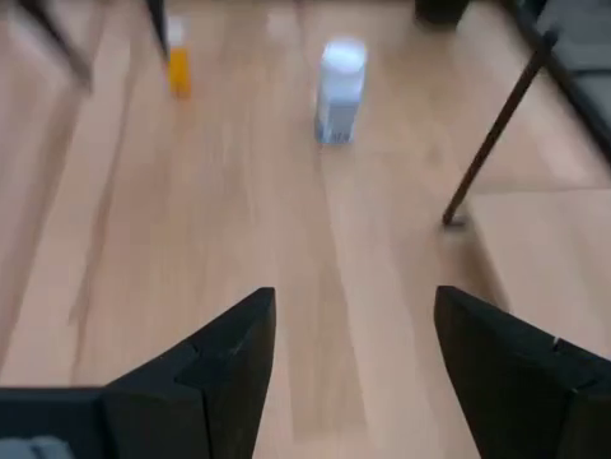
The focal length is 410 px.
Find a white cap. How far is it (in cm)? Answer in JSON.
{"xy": [345, 51], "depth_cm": 35.9}
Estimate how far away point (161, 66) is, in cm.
46.0
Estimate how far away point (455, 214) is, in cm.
36.7
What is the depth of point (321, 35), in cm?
52.3
